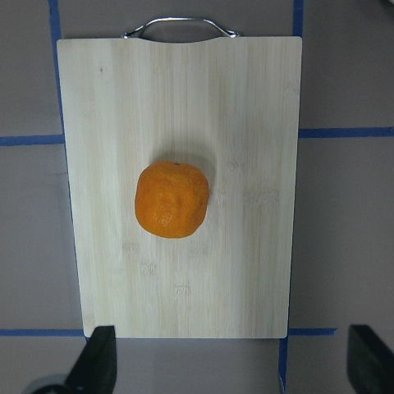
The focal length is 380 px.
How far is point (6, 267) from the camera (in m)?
0.444
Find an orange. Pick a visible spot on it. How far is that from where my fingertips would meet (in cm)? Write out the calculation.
Where the fingertips would meet: at (228, 334), depth ≈ 16.0 cm
Orange: at (173, 199), depth ≈ 34.3 cm
Forward = object depth - fingertip depth = 34.3 - 16.0 = 18.3 cm
Right of the fingertips ≈ -3.6 cm
Down from the fingertips ≈ -5.5 cm
Total distance = √(forward² + right² + down²) = √(18.3² + (-3.6)² + (-5.5)²) = 19.4 cm
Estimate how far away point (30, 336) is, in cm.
46.8
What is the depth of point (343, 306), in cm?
44.9
